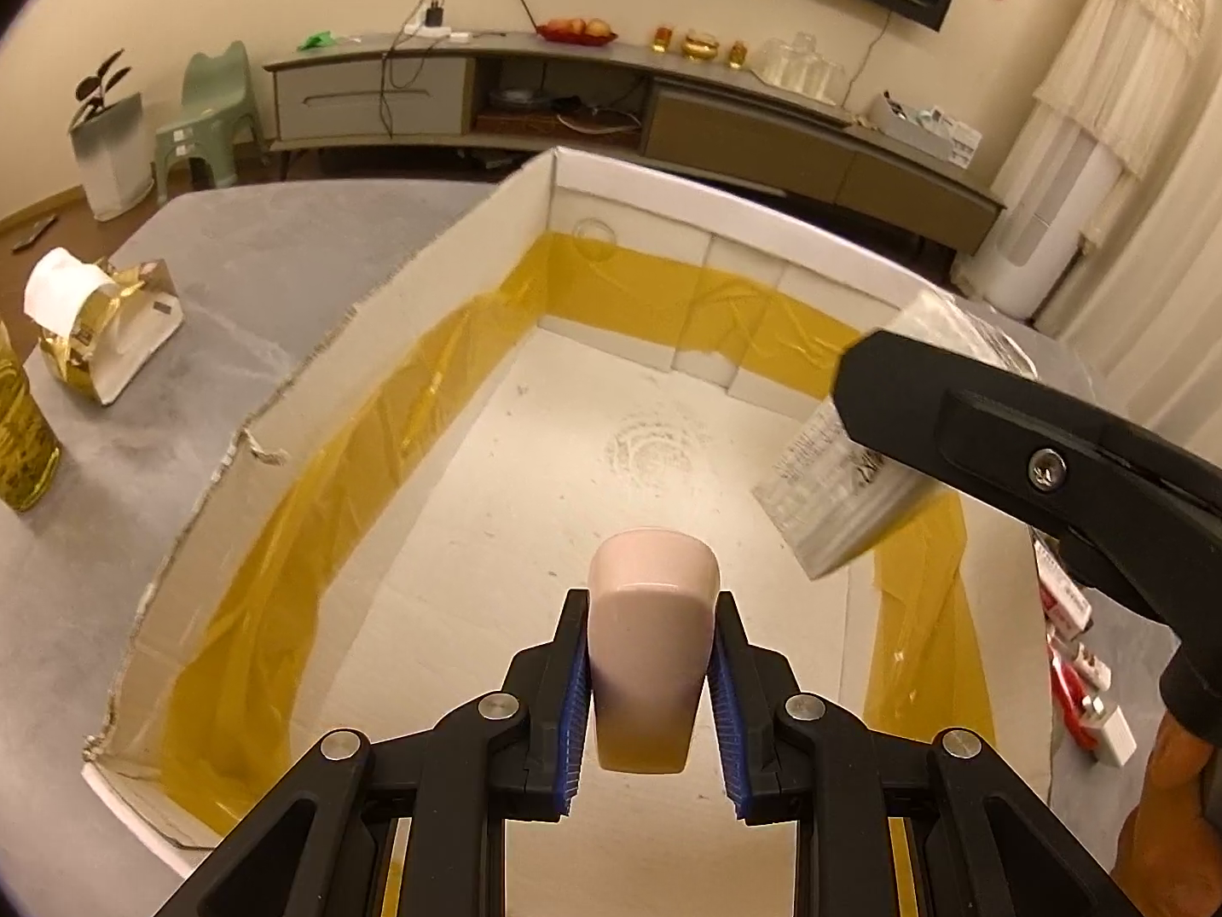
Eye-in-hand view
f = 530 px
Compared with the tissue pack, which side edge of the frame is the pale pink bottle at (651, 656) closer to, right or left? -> left
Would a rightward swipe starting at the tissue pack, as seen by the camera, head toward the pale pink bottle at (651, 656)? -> no
